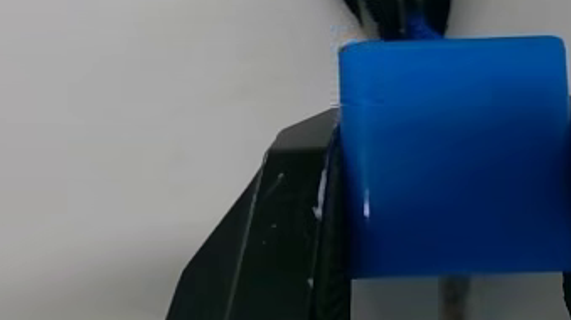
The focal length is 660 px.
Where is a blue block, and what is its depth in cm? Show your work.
Pixel: (453, 125)
Endpoints: (454, 39), (463, 273)
Size in the image = √((463 - 454)² + (273 - 39)²) = 234 px
Actual size ≈ 2.8 cm
Depth = focal length · actual size / size in the image = 660 · 2.8 / 234 = 7.9 cm
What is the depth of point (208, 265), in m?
0.07
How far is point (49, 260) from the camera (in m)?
0.10
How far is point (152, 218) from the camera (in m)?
0.10
